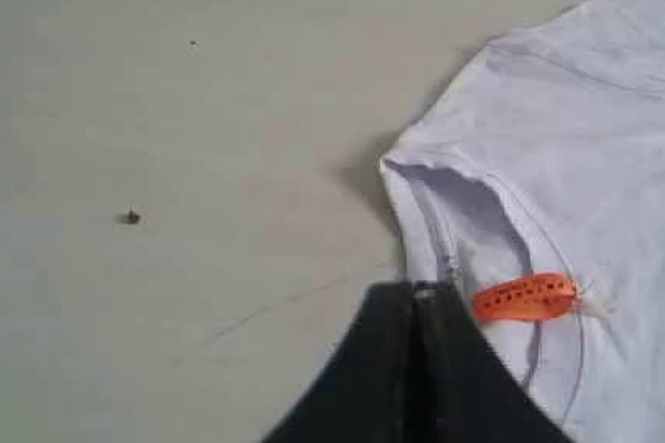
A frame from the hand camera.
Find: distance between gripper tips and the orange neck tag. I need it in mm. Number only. 224
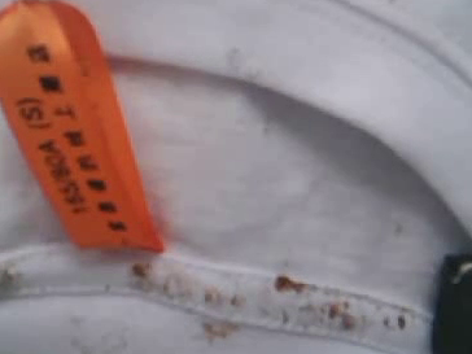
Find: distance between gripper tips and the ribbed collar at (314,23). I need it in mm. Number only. 55
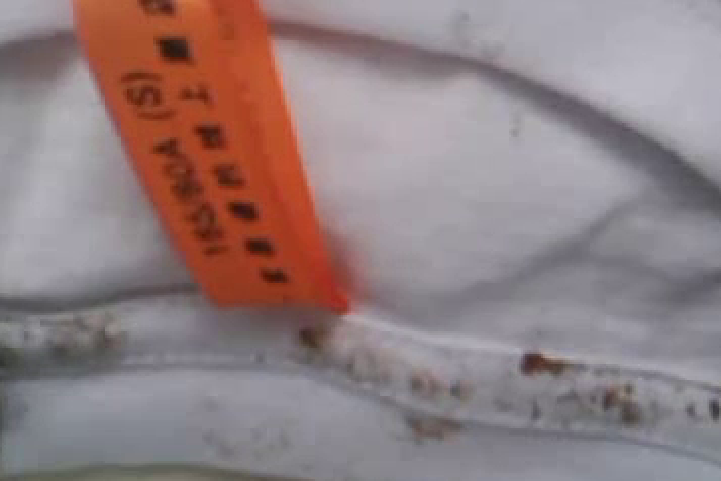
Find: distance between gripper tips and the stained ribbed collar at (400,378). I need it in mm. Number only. 3
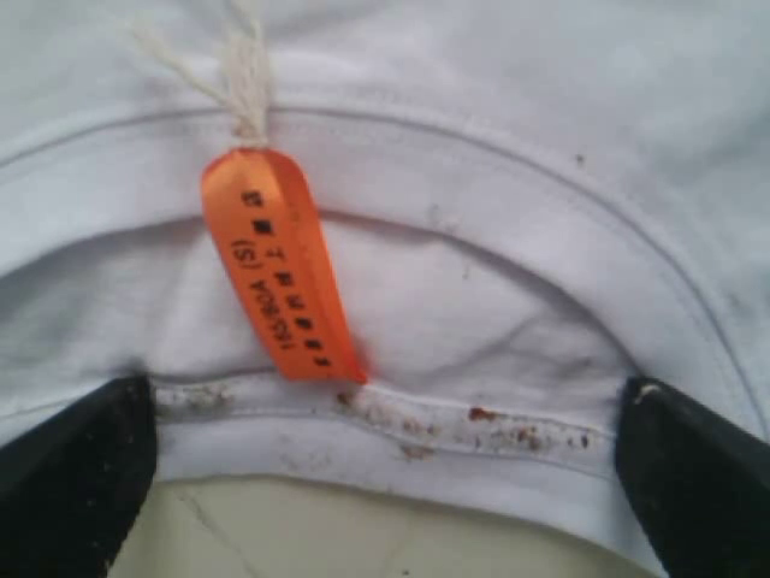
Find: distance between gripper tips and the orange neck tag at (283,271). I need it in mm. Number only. 42
